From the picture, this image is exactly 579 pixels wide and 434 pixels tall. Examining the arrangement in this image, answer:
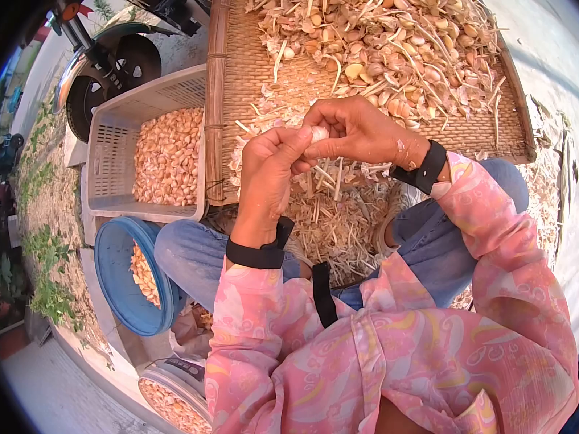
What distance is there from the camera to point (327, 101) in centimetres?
20.7

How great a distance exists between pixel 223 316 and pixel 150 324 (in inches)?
19.55

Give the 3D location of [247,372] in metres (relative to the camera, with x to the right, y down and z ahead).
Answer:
(-0.052, 0.174, 0.203)

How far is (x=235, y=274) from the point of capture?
0.782 ft

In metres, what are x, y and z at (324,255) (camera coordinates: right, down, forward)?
(0.105, 0.115, 0.660)

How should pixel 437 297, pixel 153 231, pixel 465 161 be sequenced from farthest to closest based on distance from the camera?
pixel 153 231 > pixel 437 297 > pixel 465 161

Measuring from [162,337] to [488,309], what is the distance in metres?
1.554

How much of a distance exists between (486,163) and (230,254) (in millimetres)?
386

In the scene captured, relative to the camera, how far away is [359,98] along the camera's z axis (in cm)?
19.7

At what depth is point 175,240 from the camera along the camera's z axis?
371mm

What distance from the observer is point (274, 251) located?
0.834ft

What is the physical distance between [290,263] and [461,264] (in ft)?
1.278

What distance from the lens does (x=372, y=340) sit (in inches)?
7.85

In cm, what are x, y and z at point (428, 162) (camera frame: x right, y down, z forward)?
(14.3, -5.9, 19.6)

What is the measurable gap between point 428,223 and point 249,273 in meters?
0.295

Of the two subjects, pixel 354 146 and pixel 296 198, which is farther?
pixel 296 198

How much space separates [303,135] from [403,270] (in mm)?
256

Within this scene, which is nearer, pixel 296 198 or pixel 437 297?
pixel 437 297

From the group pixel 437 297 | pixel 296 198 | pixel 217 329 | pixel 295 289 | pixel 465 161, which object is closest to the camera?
pixel 465 161

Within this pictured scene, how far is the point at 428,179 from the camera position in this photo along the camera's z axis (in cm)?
19.9

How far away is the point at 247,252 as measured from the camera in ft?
0.787

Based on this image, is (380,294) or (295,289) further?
(295,289)

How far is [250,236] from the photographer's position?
0.760 ft
